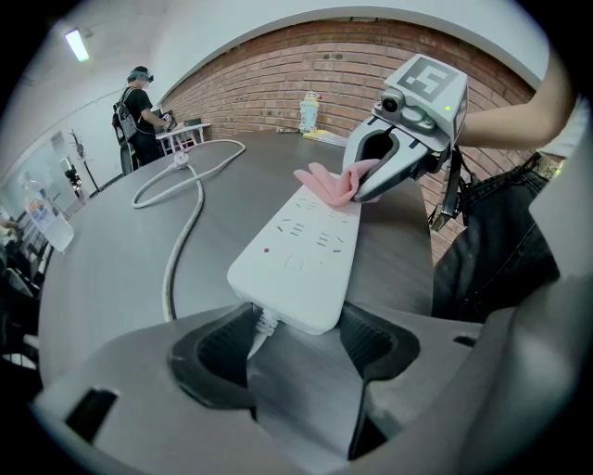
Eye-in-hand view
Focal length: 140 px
Depth reading at the spot at pixel column 414, row 186? Tell me briefly.

Close to 32.3 centimeters.

Which is the far one, the spot at pixel column 361, row 318 or the spot at pixel column 195, row 175? Tell me briefly.

Farther: the spot at pixel column 195, row 175

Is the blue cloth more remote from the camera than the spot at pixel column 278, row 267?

I can't spot any blue cloth.

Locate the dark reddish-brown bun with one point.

The camera can't see the dark reddish-brown bun from here.

Say the depth of the cloth. Tell me briefly.

Looks like 16.4 centimeters.

